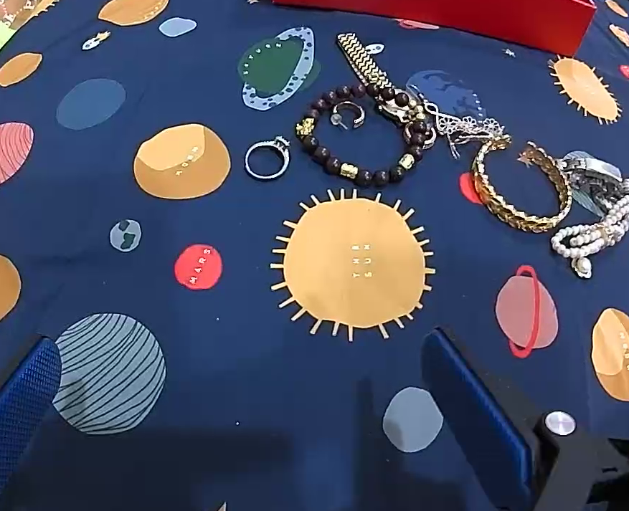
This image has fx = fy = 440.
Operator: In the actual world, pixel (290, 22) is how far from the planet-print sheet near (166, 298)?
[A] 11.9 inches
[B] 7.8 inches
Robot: B
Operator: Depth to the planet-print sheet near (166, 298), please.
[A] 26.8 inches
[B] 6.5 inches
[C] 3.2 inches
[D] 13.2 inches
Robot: B
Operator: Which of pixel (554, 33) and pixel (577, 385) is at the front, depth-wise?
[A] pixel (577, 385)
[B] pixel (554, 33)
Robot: A
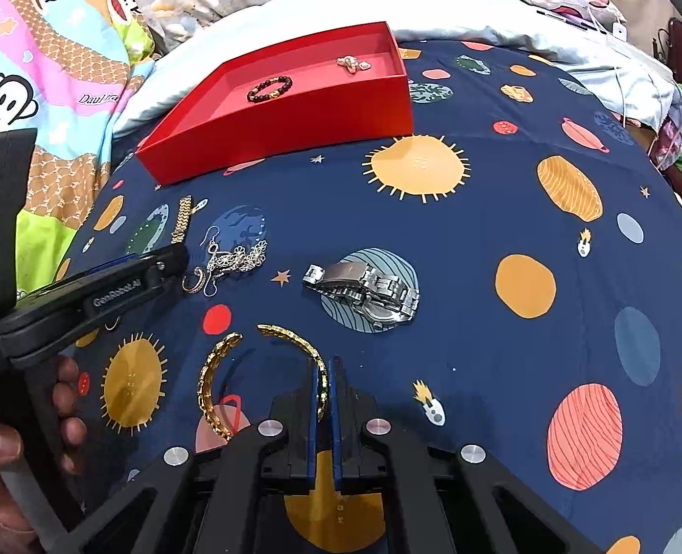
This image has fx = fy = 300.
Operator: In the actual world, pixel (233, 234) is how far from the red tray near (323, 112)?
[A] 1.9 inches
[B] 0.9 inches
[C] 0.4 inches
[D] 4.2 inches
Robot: D
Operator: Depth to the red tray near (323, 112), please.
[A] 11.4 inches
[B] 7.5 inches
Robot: B
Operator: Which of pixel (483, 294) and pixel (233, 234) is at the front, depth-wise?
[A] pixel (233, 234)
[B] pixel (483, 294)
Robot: B
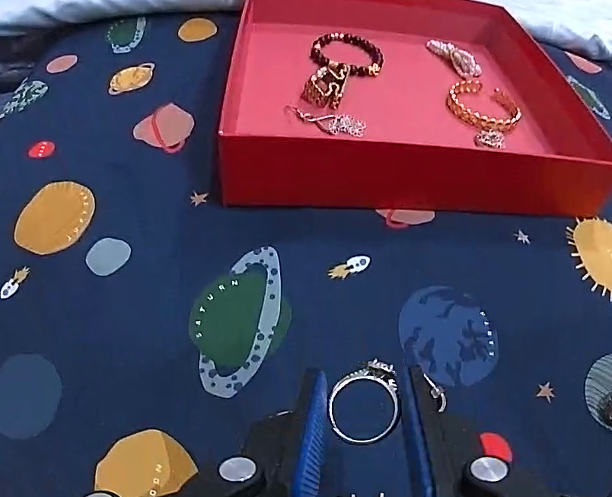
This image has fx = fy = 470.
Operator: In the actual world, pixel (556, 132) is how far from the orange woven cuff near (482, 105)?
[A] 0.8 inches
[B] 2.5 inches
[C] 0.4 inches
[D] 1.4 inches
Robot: B
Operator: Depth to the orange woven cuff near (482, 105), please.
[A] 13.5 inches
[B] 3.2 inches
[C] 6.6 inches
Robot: A
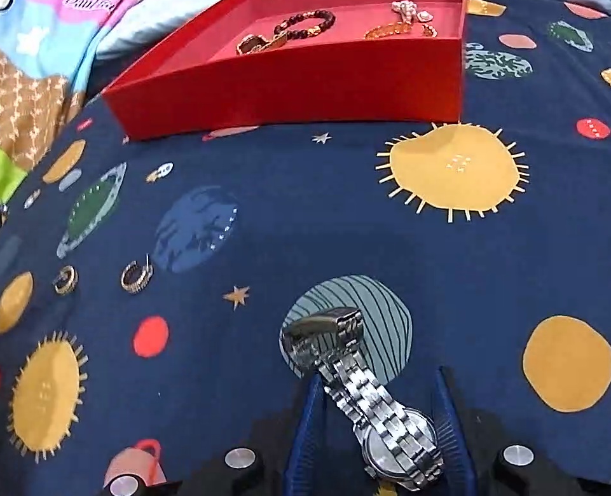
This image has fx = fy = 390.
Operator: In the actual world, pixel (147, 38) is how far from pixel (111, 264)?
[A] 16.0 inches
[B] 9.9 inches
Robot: A
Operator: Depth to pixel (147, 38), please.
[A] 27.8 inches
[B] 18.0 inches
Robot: B
